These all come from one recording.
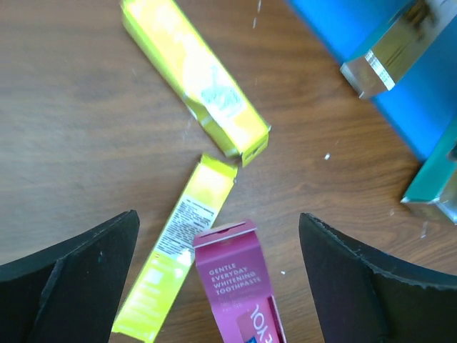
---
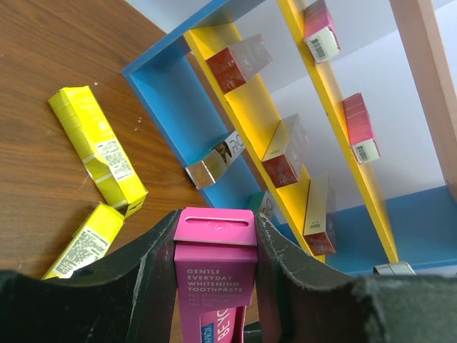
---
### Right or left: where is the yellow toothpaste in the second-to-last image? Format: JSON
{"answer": "left"}

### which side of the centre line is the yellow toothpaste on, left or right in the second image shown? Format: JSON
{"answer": "left"}

